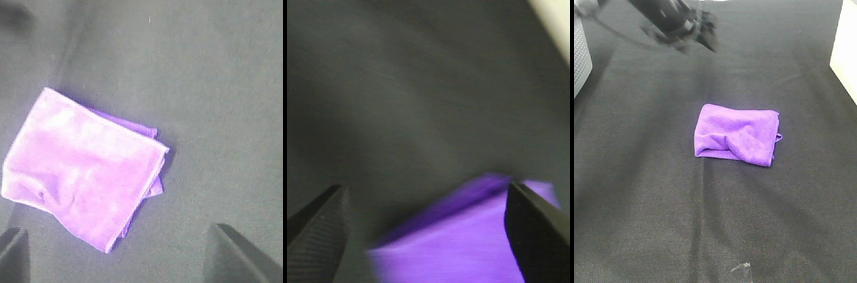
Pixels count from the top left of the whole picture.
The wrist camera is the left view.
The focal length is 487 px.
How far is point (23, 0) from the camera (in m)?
0.528
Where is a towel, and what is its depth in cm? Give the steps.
Location: (82, 168)
Endpoints: (19, 130), (144, 199)
Span in the image = √((144 - 19)² + (199 - 130)²) = 143 px
Physical span ≈ 14.4 cm
Depth = focal length · physical span / span in the image = 487 · 14.4 / 143 = 49.0 cm
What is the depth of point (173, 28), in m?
0.494
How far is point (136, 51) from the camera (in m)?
0.496
